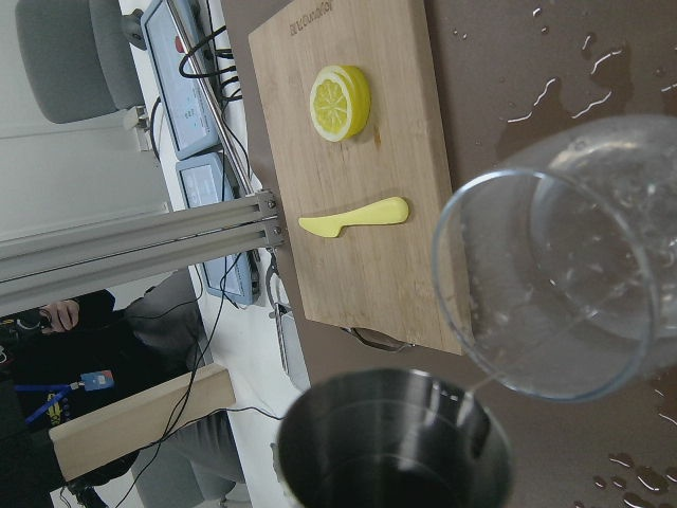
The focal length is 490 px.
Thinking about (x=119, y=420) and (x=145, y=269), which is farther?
(x=119, y=420)

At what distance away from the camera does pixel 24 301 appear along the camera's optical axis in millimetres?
453

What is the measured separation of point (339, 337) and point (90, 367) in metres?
1.146

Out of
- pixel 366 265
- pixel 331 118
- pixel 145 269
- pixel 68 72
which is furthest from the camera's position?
pixel 68 72

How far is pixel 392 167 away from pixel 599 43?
0.174 meters

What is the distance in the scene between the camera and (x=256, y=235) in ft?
1.938

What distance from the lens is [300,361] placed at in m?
0.818

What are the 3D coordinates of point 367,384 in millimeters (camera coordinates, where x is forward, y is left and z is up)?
(232, -13, -60)

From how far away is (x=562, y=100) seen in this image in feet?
0.985

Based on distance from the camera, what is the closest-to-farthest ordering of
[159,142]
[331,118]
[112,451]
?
[331,118] < [112,451] < [159,142]

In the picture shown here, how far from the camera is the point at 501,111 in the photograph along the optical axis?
33.4cm

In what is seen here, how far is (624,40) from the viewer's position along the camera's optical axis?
26.5 cm

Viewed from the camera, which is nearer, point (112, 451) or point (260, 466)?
point (112, 451)

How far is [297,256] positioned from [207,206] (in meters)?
0.116

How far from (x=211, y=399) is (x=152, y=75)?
0.764 meters

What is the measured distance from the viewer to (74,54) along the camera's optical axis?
169.6cm

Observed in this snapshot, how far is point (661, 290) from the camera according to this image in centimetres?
12.8

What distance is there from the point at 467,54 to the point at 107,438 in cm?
108.4

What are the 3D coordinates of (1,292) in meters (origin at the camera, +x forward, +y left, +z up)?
(0.439, 0.302, -0.032)

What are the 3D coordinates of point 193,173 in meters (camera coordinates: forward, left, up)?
(0.984, 0.292, 0.168)

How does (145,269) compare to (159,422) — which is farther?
(159,422)

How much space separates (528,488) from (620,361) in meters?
0.322

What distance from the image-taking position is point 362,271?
1.567 ft
